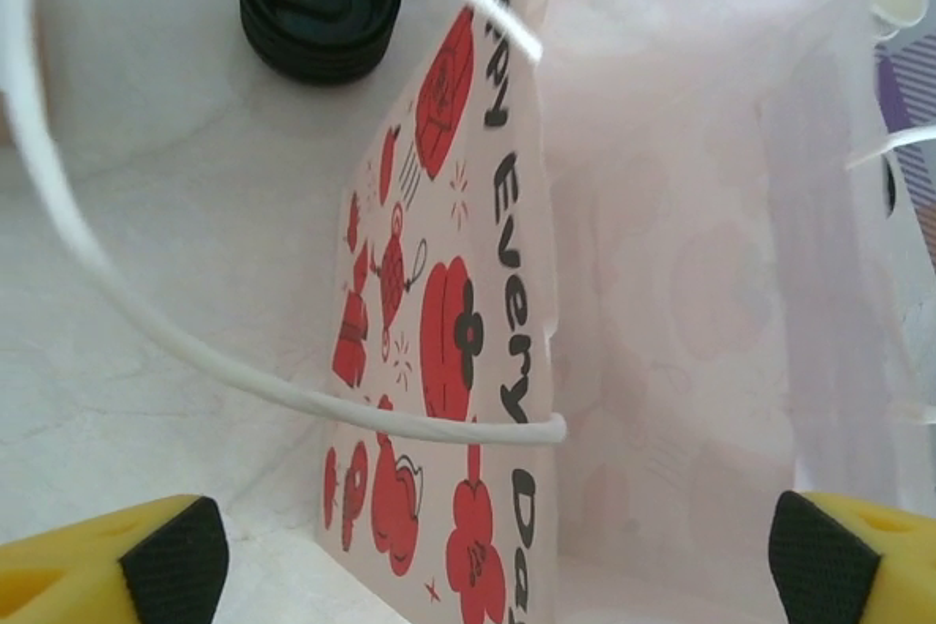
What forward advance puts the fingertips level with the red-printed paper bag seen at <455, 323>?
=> 82 millimeters.
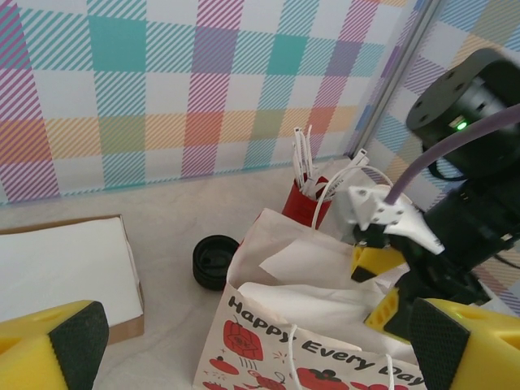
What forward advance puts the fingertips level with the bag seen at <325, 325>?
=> 152 millimeters.
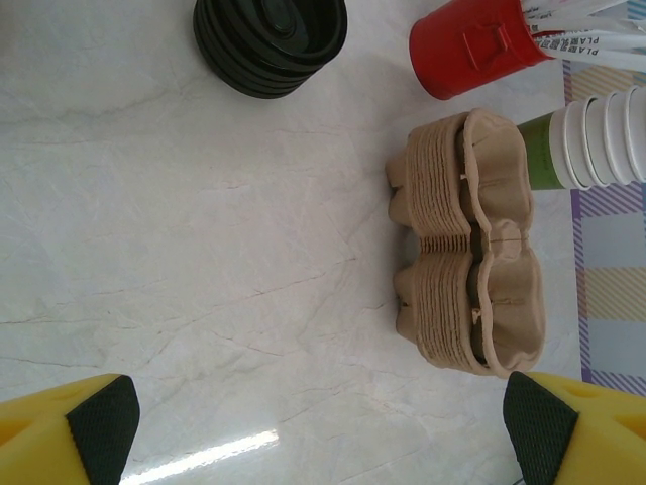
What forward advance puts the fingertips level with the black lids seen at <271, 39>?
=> 195 millimeters.
